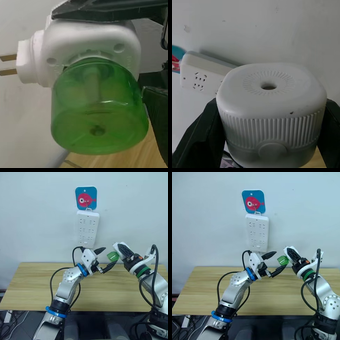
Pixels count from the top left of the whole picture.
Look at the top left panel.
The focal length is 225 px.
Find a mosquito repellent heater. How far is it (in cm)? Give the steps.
Pixel: (88, 48)
Edges: (65, 20), (78, 152)
Size in pixels = sqrt((78 - 65)^2 + (152 - 20)^2) = 133 px
Physical size ≈ 6.1 cm
Depth = focal length * physical size / size in pixels = 225 * 6.1 / 133 = 10.3 cm
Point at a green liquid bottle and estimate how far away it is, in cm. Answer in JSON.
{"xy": [99, 107], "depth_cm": 8.6}
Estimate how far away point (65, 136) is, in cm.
9.7
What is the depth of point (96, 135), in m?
0.095
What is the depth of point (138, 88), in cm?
10.2
